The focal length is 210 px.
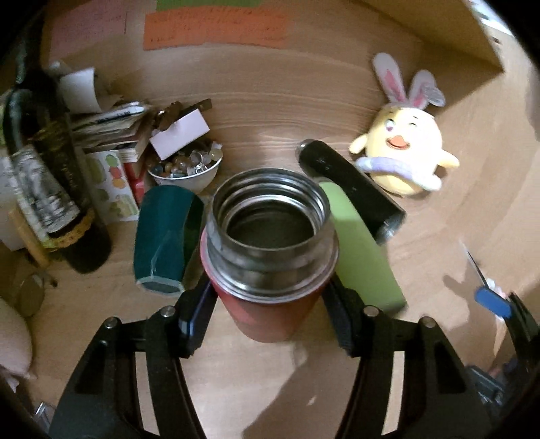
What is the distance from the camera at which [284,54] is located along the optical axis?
251 mm

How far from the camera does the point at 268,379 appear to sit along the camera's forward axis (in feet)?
0.44

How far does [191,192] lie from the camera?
191mm

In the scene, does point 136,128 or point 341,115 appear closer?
point 136,128

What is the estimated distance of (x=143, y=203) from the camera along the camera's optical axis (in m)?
0.17

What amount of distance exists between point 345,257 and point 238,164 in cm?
26.6

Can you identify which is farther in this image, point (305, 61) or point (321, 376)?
point (305, 61)

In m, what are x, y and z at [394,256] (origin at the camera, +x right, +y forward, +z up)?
(0.174, 0.250, -0.053)

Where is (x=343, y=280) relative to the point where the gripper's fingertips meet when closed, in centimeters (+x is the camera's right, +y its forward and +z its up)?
(6.0, 2.6, -1.6)

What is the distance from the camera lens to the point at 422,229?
300 mm

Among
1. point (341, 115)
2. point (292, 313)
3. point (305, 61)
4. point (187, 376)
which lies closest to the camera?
point (292, 313)

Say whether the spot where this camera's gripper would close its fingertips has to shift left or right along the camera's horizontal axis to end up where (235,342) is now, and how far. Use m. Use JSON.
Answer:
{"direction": "left", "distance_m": 0.030}

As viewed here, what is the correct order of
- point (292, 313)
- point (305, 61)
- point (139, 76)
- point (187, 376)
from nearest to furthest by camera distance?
point (292, 313)
point (187, 376)
point (139, 76)
point (305, 61)

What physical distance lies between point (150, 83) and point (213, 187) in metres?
0.20

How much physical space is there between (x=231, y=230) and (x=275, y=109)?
0.29m

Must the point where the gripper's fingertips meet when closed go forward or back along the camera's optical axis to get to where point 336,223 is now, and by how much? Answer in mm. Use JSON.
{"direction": "forward", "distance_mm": 65}

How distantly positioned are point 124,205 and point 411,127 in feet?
1.51

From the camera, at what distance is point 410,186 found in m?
0.31

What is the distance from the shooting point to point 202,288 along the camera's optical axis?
9.0 centimetres

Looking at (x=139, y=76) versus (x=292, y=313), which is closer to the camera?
(x=292, y=313)

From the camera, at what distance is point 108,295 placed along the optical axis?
0.526 ft

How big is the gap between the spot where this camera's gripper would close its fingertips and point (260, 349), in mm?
84

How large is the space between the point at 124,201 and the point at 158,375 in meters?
0.24

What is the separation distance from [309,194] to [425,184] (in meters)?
0.31

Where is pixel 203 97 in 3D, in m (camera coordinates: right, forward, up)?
(-0.102, 0.267, 0.185)

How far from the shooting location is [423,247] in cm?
26.7

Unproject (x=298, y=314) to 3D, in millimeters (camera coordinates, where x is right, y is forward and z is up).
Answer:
(14, 92, -46)
